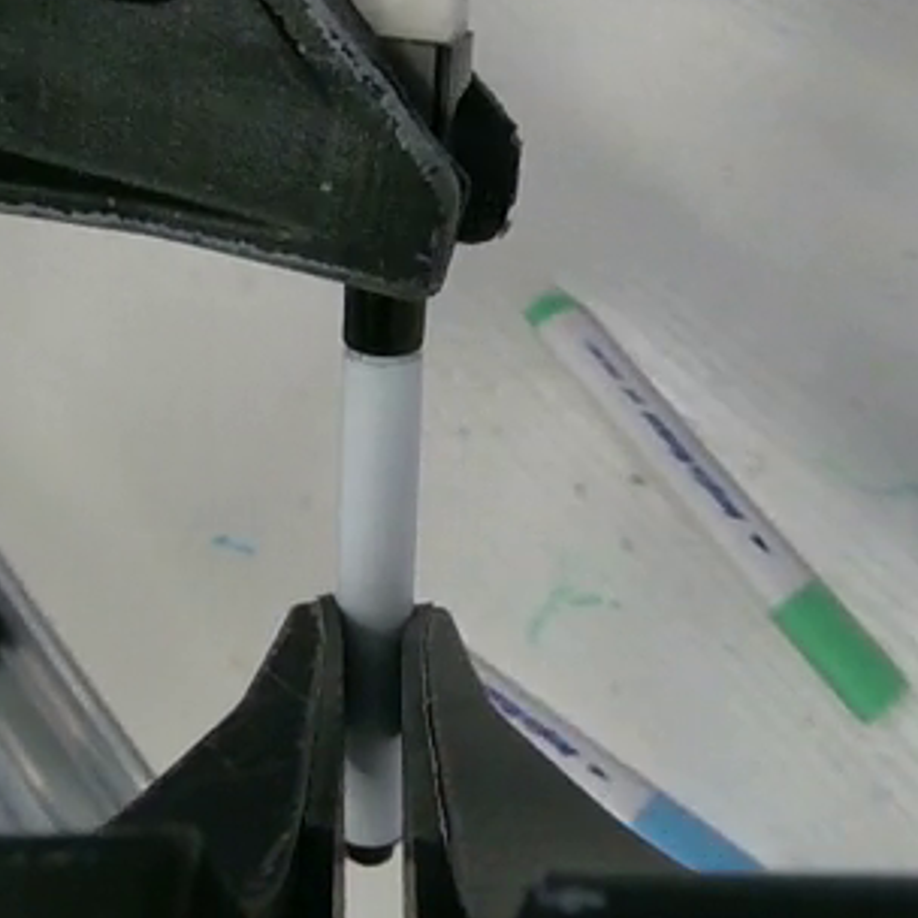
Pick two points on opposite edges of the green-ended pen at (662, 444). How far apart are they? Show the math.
True size ≈ 12.2 cm
Opposite edges: (537, 299), (889, 706)
Size in pixels = √((889 - 537)² + (706 - 299)²) = 538 px
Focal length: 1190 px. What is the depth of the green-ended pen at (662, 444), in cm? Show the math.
Depth = focal length × true size / size in pixels = 1190 × 12.2 / 538 = 27.0 cm
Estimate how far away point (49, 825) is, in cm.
41.5
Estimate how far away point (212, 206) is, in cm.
11.1
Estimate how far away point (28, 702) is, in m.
0.419
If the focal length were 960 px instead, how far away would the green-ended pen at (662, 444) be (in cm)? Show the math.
Depth = focal length × true size / size in pixels = 960 × 12.2 / 538 = 21.8 cm
